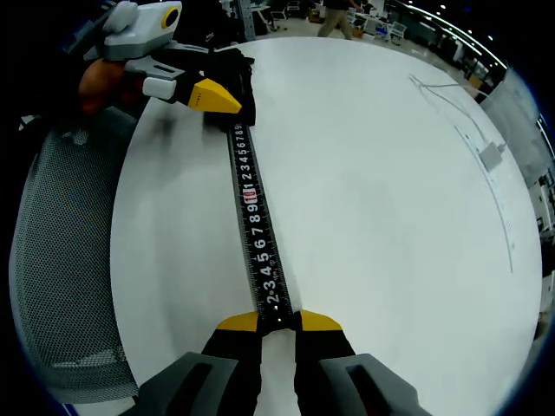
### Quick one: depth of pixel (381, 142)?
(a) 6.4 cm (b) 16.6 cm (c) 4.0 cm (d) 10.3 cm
(b) 16.6 cm

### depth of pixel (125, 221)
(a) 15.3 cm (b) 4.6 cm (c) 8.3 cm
(a) 15.3 cm

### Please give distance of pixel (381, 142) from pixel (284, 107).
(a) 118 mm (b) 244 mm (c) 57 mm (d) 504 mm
(a) 118 mm

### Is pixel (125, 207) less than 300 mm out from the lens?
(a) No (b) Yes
(b) Yes

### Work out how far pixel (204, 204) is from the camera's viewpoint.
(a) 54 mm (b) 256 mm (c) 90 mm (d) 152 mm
(d) 152 mm

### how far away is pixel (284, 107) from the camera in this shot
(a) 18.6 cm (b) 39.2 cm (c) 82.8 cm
(a) 18.6 cm

